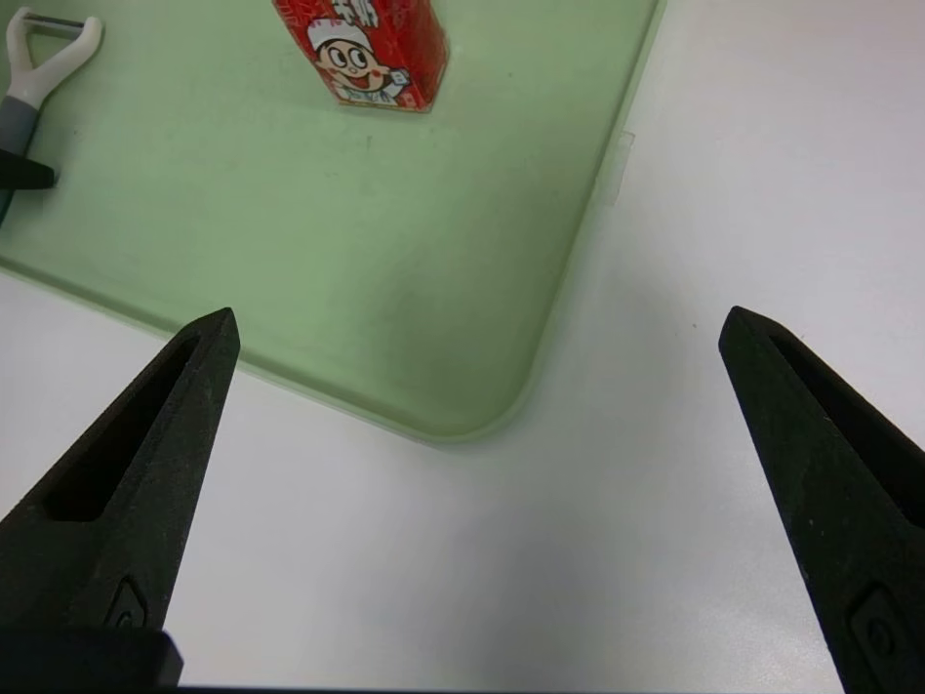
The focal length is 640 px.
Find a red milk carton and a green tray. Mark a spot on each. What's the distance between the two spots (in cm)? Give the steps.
Red milk carton: pixel (372, 42), depth: about 24.4 cm
Green tray: pixel (363, 223), depth: about 28.3 cm
Gap in the image plane: about 6.2 cm
Depth gap = 28.3 - 24.4 = 3.9 cm
Total distance = sqrt(gap in the image plane^2 + depth gap^2) = sqrt(6.2^2 + 3.9^2) = 7.3 cm
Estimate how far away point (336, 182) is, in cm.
29.2
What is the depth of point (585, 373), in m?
0.242
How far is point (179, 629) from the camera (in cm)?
27.9
